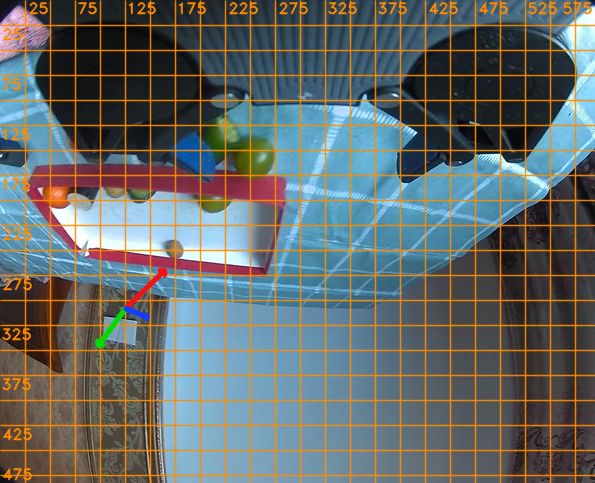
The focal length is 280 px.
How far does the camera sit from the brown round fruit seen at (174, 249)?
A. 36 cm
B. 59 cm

A

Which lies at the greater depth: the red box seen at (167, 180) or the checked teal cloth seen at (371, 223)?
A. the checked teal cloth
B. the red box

A

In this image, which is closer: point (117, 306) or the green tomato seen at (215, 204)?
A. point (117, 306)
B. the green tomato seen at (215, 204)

B

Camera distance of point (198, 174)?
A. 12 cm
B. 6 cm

A

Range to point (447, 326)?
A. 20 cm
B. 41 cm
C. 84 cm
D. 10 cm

C

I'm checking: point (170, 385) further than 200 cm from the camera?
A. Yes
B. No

B

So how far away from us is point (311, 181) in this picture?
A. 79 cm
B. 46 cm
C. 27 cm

C

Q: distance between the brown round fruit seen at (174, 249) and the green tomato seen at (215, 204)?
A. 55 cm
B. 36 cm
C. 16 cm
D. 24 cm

C

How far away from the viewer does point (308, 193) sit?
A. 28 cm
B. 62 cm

A

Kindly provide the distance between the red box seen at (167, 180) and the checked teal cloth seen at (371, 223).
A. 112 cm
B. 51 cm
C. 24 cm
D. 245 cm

C

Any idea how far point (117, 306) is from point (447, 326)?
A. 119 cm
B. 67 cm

A

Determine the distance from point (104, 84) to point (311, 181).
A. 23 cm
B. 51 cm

A

